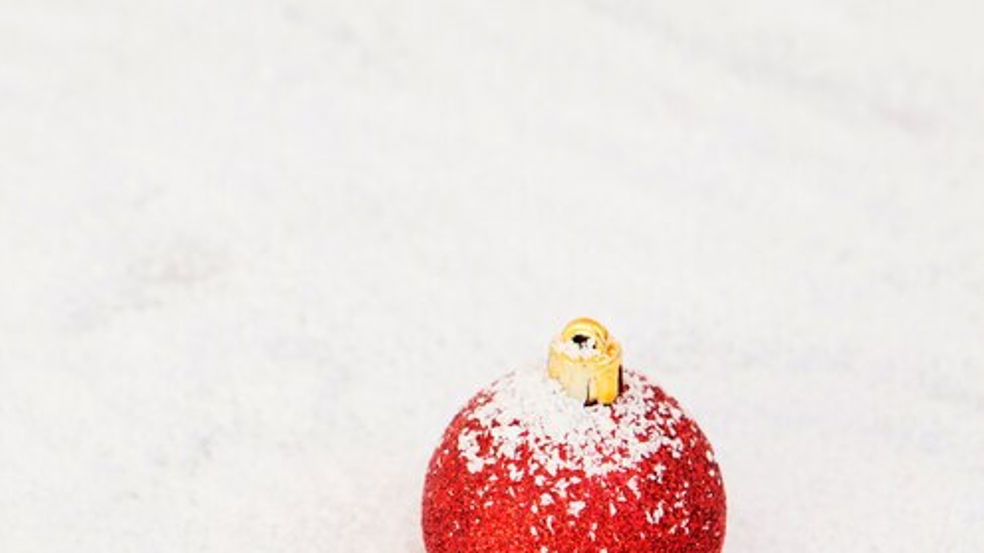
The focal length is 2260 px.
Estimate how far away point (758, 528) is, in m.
0.513
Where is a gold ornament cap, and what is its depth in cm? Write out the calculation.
Pixel: (586, 361)
Endpoints: (570, 324), (606, 403)
Span in the image = sqrt((606 - 570)^2 + (403 - 324)^2) = 87 px
Physical span: about 1.7 cm
Distance from the camera = focal length * physical span / span in the image = 2260 * 1.7 / 87 = 44.2 cm
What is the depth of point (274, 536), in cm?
51.0
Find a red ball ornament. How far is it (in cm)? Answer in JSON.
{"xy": [574, 506], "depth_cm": 43.8}
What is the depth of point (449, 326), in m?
0.583
